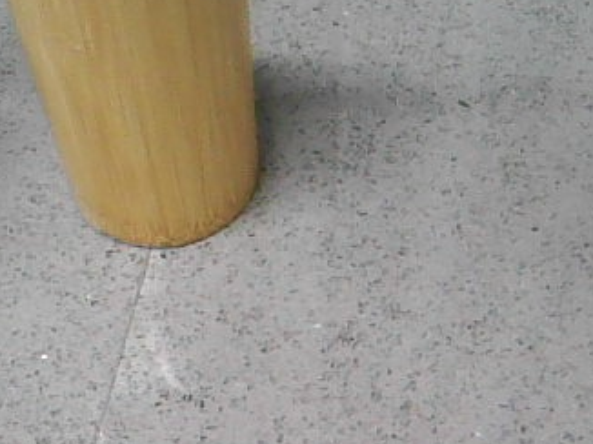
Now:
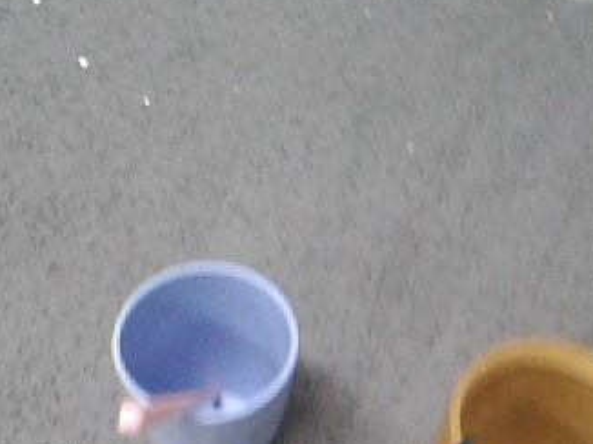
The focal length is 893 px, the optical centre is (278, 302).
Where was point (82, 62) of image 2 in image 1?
out of view
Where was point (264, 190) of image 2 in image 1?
out of view
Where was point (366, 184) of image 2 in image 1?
out of view
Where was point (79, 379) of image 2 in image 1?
out of view
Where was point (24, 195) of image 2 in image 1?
out of view
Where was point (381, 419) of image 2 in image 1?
[26, 109]
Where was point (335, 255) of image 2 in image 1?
out of view
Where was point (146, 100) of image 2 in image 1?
out of view
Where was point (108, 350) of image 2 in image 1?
out of view
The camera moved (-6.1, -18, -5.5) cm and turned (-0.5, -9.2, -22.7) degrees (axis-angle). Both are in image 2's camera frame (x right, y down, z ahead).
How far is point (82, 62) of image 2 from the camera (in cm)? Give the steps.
In image 1: out of view, so can't triangulate
Depth by eye ≈ 61.9 cm
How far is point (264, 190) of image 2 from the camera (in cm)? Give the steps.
In image 1: out of view, so can't triangulate
Depth by eye ≈ 56.4 cm
